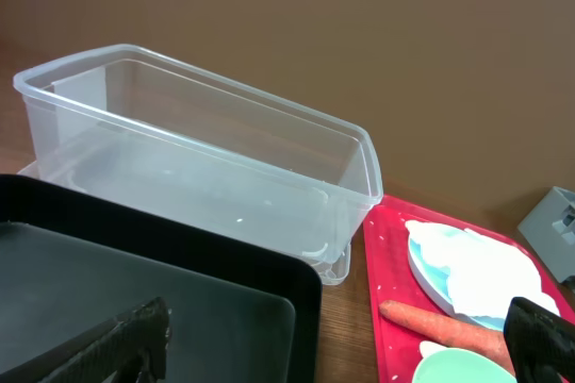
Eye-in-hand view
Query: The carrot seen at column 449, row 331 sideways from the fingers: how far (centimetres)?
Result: Right 10.2 cm
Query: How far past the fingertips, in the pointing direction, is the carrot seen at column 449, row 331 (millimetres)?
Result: ~161 mm
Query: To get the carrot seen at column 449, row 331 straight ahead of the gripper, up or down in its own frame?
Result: Down
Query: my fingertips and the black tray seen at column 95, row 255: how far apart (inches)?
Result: ~10.5 in
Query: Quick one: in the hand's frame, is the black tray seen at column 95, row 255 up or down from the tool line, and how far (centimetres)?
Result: Down 9.4 cm
